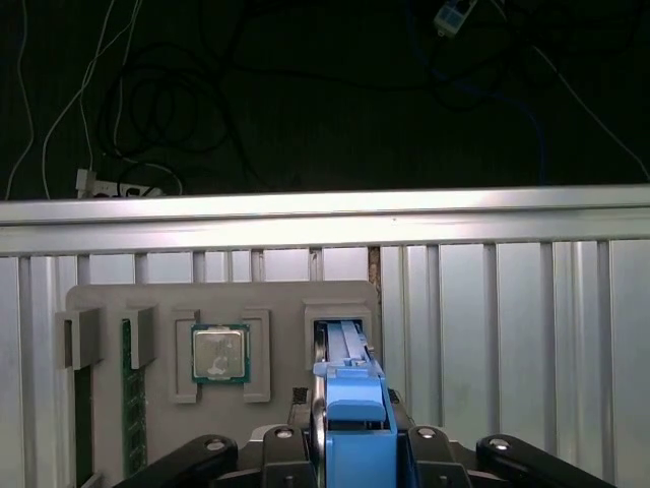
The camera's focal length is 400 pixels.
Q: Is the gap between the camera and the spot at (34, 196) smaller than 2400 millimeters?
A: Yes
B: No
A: A: Yes
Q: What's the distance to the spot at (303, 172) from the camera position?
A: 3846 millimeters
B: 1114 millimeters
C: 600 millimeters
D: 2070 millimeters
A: B: 1114 millimeters
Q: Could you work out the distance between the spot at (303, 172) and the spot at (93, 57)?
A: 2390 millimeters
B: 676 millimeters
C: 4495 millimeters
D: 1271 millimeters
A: B: 676 millimeters
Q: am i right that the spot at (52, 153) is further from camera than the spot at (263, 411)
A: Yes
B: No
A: A: Yes
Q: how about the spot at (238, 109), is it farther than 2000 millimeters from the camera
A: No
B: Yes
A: A: No
